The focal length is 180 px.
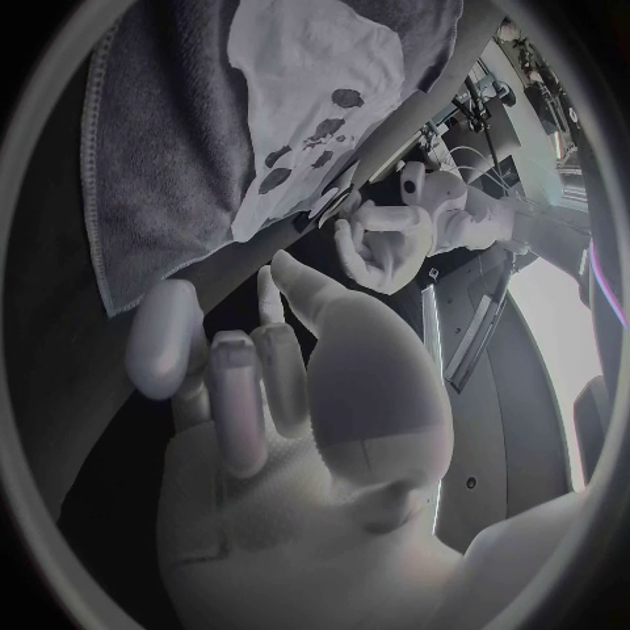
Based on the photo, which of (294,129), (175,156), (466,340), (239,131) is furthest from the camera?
(466,340)

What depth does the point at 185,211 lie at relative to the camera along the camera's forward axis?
95 millimetres

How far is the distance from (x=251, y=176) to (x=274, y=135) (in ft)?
0.11

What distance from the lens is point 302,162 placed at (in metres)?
0.17

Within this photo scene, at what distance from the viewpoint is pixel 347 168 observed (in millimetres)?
301

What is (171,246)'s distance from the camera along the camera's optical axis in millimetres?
106

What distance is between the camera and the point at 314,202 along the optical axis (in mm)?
323

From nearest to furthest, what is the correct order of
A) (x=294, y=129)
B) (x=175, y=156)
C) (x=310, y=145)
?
(x=175, y=156), (x=294, y=129), (x=310, y=145)

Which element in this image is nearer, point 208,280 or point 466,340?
point 208,280

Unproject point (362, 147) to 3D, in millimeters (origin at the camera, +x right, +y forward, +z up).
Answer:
(95, 255, 238)

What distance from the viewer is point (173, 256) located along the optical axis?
117 millimetres

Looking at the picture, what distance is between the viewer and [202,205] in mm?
106

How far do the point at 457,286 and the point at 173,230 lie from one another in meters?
2.60

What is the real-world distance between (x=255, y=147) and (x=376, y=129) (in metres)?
0.24

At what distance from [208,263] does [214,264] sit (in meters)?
0.02

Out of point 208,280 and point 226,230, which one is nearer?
point 226,230

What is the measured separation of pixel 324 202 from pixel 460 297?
220.9 cm

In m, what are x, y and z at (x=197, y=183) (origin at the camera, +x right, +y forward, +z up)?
(-0.070, 0.086, 0.066)

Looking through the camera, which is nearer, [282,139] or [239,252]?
[282,139]

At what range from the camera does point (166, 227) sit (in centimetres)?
8.9

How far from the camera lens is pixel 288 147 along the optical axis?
0.13 m

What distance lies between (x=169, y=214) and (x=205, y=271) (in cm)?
12.2

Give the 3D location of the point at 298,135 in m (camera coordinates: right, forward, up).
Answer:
(-0.009, 0.124, 0.124)
